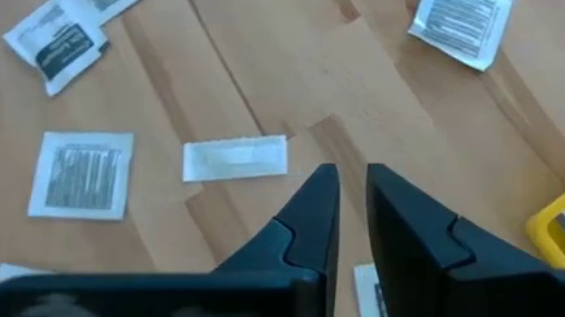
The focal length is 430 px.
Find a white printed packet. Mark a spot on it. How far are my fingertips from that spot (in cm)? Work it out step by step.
Where the fingertips would meet: at (361, 186), depth ≈ 10.9 cm
White printed packet: at (461, 14), depth ≈ 25.1 cm
Forward = object depth - fingertip depth = 25.1 - 10.9 = 14.2 cm
Right of the fingertips ≈ 7.4 cm
Down from the fingertips ≈ -7.7 cm
Straight-line distance = sqrt(forward^2 + right^2 + down^2) = sqrt(14.2^2 + 7.4^2 + (-7.7)^2) = 17.8 cm
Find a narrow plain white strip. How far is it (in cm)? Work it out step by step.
Pixel: (239, 157)
Opposite edges: (183, 162), (285, 154)
Apparent span = sqrt((285 - 183)^2 + (162 - 154)^2) = 102 px
True span ≈ 6.0 cm
Distance = focal length * true span / apparent span = 430 * 6.0 / 102 = 25.3 cm
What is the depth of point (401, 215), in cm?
7.8
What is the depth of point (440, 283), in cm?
6.2
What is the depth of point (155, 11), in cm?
27.0
